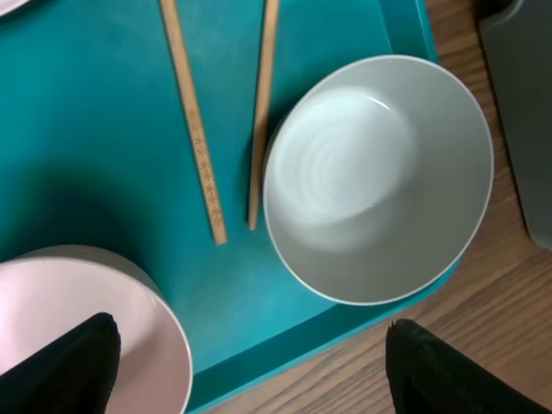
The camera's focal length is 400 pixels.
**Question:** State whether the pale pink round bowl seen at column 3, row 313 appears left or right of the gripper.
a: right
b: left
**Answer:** b

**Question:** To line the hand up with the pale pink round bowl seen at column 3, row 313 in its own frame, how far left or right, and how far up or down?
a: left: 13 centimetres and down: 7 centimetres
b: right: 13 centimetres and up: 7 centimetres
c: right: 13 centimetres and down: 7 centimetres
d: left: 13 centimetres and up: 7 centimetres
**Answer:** a

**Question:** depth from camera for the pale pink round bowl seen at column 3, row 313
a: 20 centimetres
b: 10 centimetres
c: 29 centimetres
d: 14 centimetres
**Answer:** a

